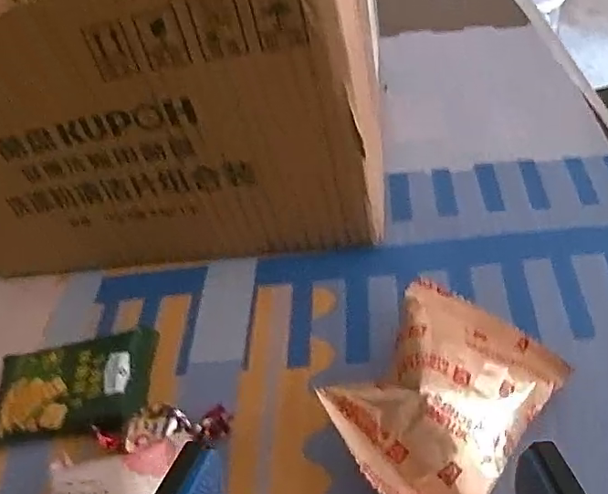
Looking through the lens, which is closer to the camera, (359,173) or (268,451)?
(268,451)

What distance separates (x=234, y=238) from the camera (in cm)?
26.3

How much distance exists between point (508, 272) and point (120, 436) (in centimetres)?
17.6

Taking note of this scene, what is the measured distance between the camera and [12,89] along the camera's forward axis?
206 millimetres

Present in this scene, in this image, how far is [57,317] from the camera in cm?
27.6

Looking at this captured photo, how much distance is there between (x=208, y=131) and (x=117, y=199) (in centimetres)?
6.3

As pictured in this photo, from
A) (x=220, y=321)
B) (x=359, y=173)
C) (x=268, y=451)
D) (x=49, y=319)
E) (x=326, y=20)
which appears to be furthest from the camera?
(x=49, y=319)

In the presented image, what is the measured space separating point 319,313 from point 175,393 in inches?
2.77

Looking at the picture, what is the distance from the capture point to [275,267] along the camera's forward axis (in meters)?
0.266

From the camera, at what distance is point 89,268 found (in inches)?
11.57

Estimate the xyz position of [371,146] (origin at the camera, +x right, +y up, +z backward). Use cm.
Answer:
(2.8, 4.2, -23.3)

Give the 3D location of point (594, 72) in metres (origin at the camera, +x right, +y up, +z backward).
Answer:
(0.982, 0.628, -1.700)

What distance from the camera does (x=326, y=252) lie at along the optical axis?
0.265m

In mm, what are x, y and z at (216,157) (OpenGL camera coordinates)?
(-36, 37, -226)

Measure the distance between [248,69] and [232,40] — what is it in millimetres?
13

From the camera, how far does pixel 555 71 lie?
13.63 inches

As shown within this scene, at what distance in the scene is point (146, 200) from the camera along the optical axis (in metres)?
0.249

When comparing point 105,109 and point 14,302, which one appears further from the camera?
point 14,302

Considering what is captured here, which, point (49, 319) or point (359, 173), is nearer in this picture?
point (359, 173)

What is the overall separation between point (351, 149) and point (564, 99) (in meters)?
0.185

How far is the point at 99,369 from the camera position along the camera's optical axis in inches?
8.98

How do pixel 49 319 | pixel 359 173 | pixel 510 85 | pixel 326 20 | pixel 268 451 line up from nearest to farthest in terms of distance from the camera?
pixel 326 20
pixel 268 451
pixel 359 173
pixel 49 319
pixel 510 85

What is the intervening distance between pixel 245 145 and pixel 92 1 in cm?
8.3
